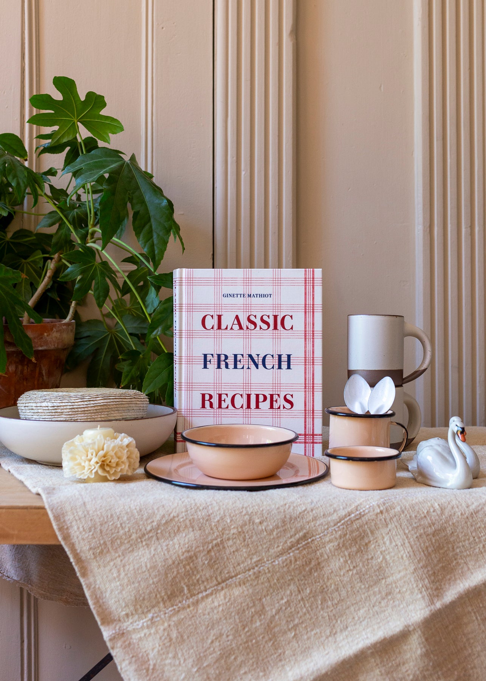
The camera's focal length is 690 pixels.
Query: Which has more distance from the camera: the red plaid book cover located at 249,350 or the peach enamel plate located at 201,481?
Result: The red plaid book cover.
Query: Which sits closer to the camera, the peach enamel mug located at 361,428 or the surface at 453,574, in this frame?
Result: The surface at 453,574.
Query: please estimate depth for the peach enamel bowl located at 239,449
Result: 87.0 centimeters.
